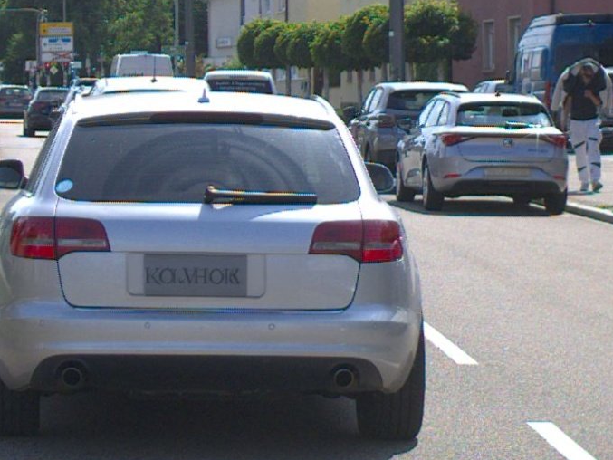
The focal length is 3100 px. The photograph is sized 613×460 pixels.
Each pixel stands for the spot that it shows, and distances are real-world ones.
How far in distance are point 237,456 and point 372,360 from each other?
1028 millimetres

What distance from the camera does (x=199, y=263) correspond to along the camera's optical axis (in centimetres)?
1177

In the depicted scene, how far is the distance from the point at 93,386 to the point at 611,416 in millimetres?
3426

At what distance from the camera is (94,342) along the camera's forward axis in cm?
1172

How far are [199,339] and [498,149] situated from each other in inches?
1017

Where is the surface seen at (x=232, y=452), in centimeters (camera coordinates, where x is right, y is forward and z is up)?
(-30, 1238, -88)

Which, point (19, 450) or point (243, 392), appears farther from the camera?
point (19, 450)

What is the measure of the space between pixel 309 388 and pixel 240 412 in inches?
18.5

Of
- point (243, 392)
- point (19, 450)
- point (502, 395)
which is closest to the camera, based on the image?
point (243, 392)

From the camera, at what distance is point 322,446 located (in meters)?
13.0

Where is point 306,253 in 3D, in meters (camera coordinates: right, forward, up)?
(0.00, 11.80, -0.09)

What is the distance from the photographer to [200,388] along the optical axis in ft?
38.4

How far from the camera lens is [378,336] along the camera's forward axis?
11777mm

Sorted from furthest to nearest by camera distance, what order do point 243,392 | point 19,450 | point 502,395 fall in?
point 502,395
point 19,450
point 243,392

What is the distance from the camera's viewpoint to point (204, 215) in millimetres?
11817

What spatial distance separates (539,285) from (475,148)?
557 inches

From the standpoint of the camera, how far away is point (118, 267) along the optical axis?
11769mm

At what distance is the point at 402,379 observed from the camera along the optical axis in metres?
11.9

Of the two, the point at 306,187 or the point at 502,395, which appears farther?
the point at 502,395

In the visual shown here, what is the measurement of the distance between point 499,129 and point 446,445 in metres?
25.0

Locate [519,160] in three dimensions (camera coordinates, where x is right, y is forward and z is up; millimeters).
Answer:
(2548, 37270, 826)

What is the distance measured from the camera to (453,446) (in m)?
12.7
